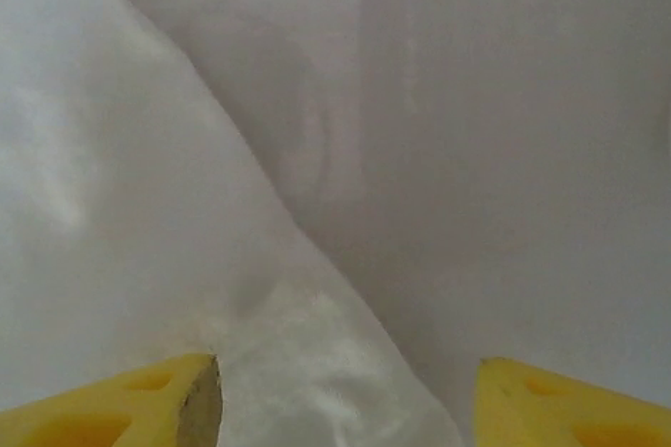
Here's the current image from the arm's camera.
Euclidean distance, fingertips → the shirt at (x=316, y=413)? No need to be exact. 1 inch.
